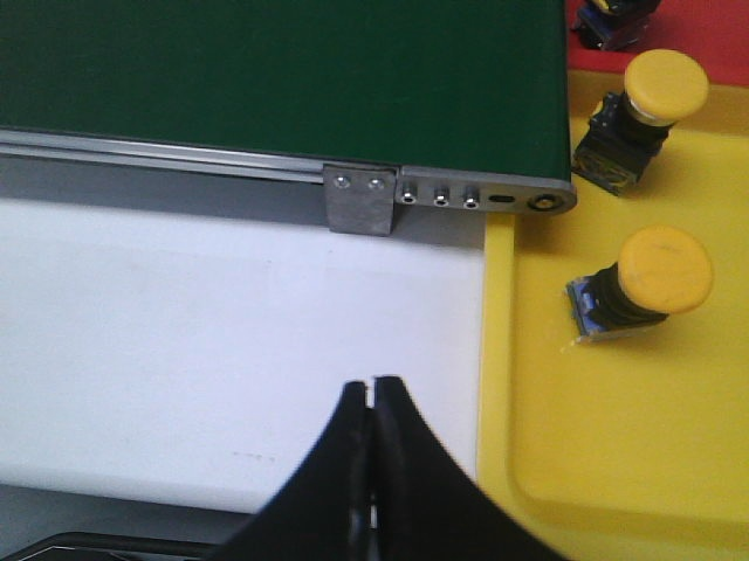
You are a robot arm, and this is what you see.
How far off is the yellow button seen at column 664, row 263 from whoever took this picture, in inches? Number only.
9.2

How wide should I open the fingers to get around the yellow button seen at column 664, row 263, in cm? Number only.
3.6

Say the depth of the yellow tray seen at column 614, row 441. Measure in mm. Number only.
281

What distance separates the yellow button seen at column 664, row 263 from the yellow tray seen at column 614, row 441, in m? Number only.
0.098

